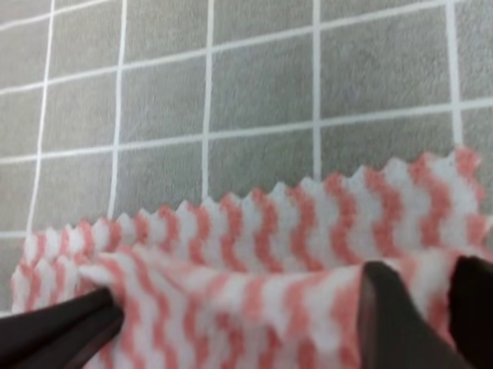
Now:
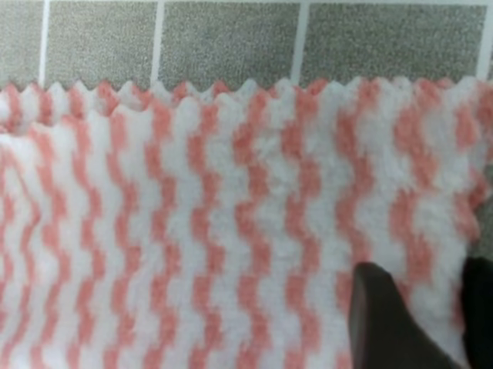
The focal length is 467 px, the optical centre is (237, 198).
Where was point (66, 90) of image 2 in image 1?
[132, 217]
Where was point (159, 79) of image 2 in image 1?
[208, 196]
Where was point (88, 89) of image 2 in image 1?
[151, 212]
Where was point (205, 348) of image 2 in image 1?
out of view
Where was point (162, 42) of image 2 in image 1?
[209, 169]
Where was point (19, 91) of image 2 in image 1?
[91, 224]
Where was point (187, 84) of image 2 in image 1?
[232, 196]
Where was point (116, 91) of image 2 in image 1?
[174, 210]
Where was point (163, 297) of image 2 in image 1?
out of view
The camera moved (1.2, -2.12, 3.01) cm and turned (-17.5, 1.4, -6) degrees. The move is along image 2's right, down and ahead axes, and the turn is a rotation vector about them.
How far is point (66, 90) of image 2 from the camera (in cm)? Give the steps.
In image 1: (132, 217)
Lens distortion: small
With the camera's turn undone = (132, 217) rotated by (17.5, -1.4, 6) degrees = (122, 59)
Shift in x = 122 - 66 = 56 px
Pixels from centre = 122 - 237 = -115 px
Depth = (focal length * move right - pixels from centre * move ahead) / shift = (467 * 1.2 - (-115) * 3.01) / 56 = (560.4 - (-346.15)) / 56 = 906.55 / 56 = 16.2 cm
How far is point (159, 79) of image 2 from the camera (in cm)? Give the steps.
In image 1: (208, 196)
Lens distortion: small
With the camera's turn undone = (208, 196) rotated by (17.5, -1.4, 6) degrees = (203, 45)
Shift in x = 203 - 159 = 44 px
Pixels from centre = 203 - 237 = -34 px
Depth = (focal length * move right - pixels from centre * move ahead) / shift = (467 * 1.2 - (-34) * 3.01) / 44 = (560.4 - (-102.34)) / 44 = 662.74 / 44 = 15.1 cm
